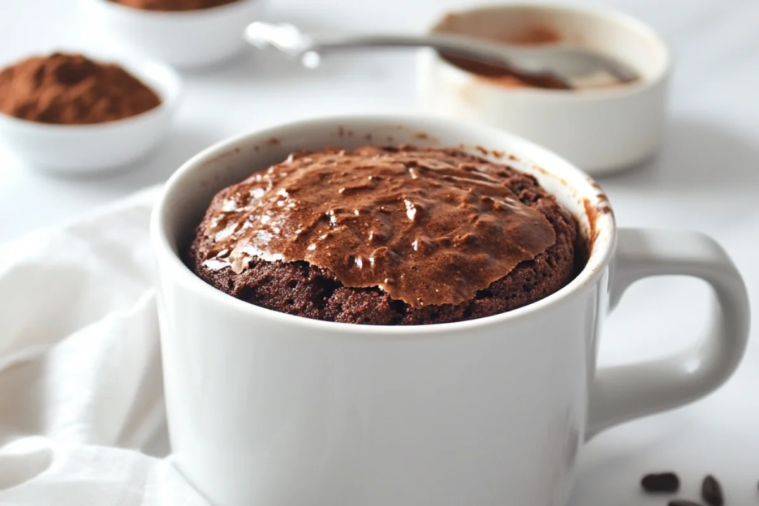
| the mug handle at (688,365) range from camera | 32.6 cm |
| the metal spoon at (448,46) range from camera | 47.8 cm |
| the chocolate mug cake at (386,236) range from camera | 29.4 cm |
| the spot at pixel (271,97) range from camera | 53.6 cm |
